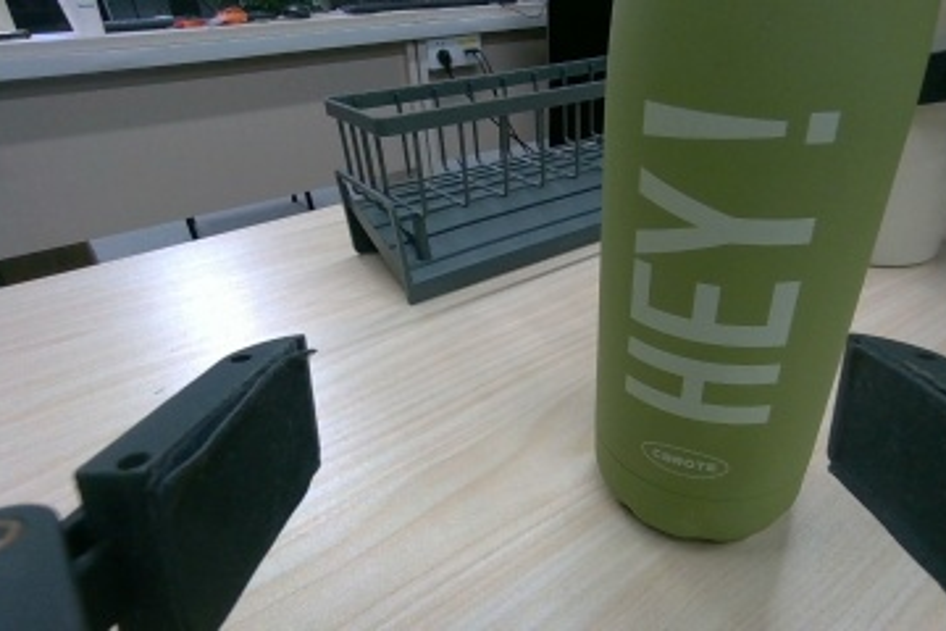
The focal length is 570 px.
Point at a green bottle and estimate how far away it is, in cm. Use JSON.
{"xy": [763, 88], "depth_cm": 10.8}
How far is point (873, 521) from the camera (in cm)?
18.3
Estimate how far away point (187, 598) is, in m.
0.062
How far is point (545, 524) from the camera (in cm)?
18.9
